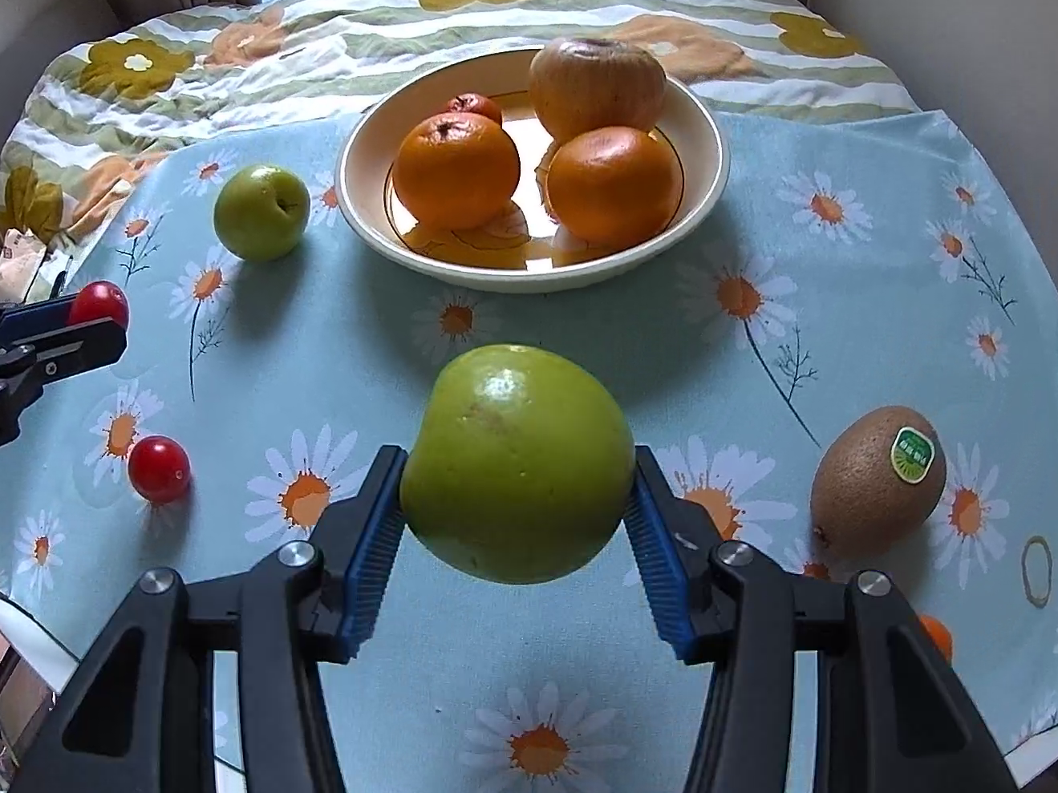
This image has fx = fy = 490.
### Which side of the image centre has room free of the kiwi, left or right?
left

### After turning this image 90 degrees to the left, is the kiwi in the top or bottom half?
top

